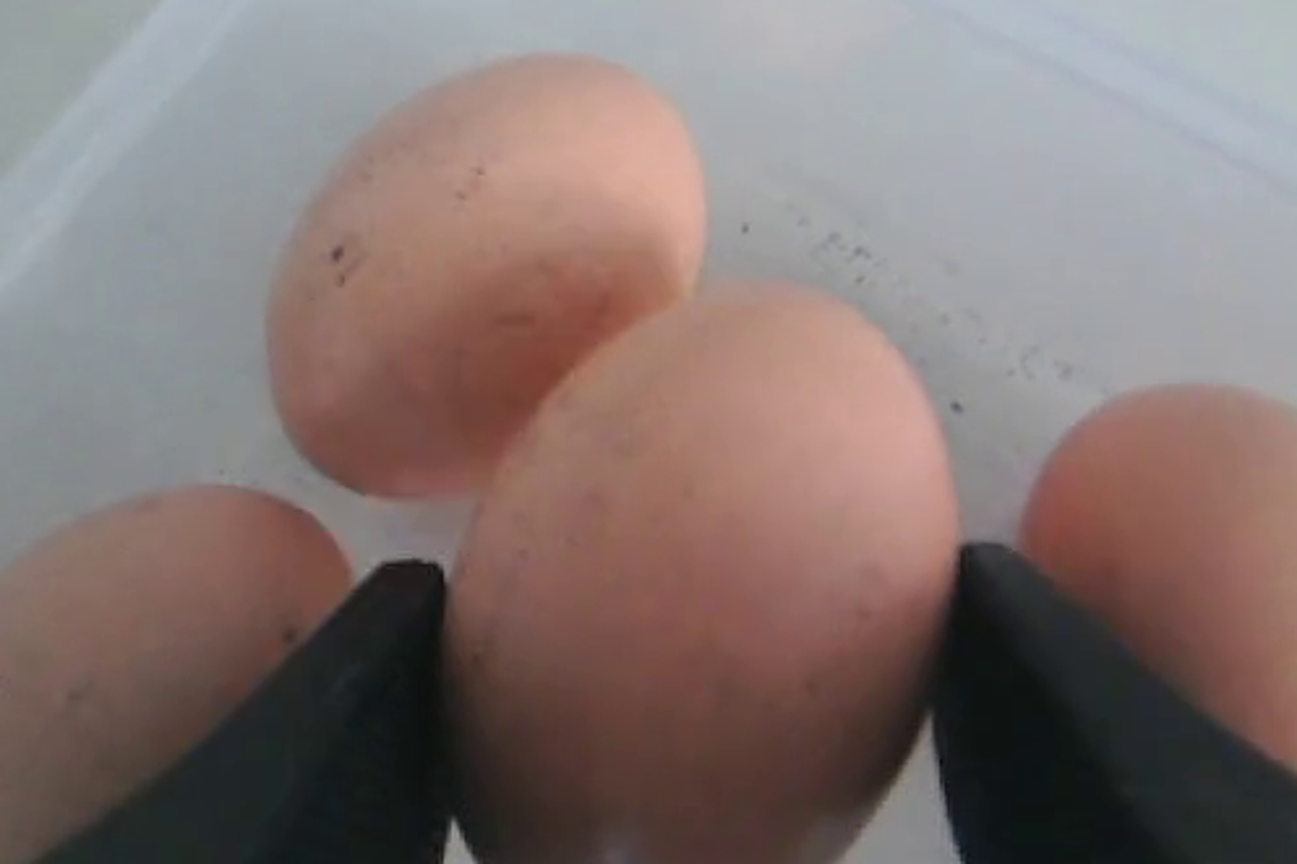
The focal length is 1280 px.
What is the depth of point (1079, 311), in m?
0.167
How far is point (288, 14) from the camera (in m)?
0.193
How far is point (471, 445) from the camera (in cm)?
13.0
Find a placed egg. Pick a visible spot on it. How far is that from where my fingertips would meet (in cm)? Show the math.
Where the fingertips would meet: at (690, 653), depth ~ 12.0 cm
Placed egg: at (518, 212), depth ~ 12.9 cm
Ahead = object depth - fingertip depth = 12.9 - 12.0 = 0.9 cm
Right of the fingertips ~ -1.7 cm
Down from the fingertips ~ -4.2 cm
Straight-line distance = sqrt(ahead**2 + right**2 + down**2) = sqrt(0.9**2 + (-1.7)**2 + (-4.2)**2) = 4.6 cm
